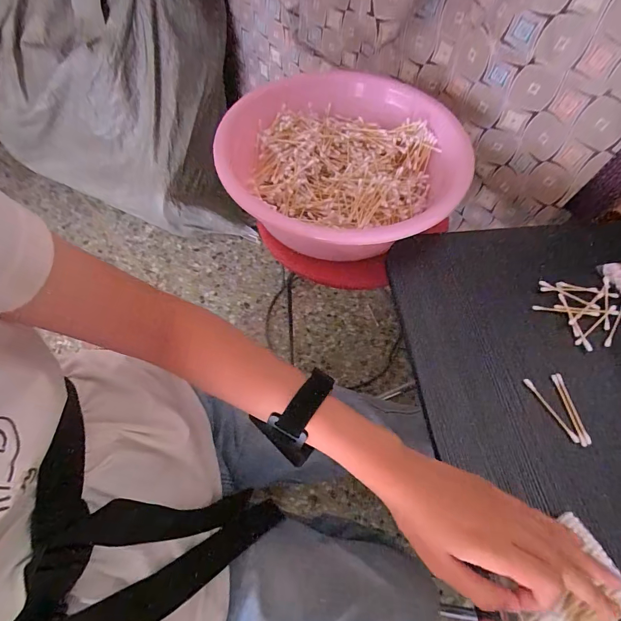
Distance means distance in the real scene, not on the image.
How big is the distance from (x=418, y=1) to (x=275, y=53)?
16.74 inches

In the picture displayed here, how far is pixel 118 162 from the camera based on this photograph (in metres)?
0.903

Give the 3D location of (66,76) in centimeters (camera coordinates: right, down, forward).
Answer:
(-53.7, -51.3, 78.8)

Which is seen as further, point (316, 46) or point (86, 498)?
point (316, 46)

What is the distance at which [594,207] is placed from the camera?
1.956 feet

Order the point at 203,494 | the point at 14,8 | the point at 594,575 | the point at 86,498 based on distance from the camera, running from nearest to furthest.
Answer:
the point at 594,575, the point at 86,498, the point at 203,494, the point at 14,8

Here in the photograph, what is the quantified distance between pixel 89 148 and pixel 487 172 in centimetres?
91.7

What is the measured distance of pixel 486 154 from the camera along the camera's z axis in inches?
25.36

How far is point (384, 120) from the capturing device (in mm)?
596

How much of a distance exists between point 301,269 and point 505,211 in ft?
1.576

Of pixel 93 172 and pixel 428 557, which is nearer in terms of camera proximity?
pixel 428 557

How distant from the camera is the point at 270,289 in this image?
1.024 m

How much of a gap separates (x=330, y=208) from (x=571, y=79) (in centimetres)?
37.8

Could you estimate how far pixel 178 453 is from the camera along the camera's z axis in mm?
340

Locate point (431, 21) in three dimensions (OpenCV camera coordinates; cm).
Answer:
(21.0, -50.2, 62.3)

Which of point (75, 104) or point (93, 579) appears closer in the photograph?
point (93, 579)

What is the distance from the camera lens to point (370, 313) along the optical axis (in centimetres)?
99.2

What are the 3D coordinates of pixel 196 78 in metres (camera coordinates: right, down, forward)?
(-0.275, -0.562, 0.868)

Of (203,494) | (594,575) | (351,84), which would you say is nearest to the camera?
(594,575)

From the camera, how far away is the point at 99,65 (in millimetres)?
743

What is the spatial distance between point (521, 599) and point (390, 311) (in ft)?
2.516

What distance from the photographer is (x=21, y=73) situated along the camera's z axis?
0.827m

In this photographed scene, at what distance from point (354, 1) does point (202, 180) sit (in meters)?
0.557
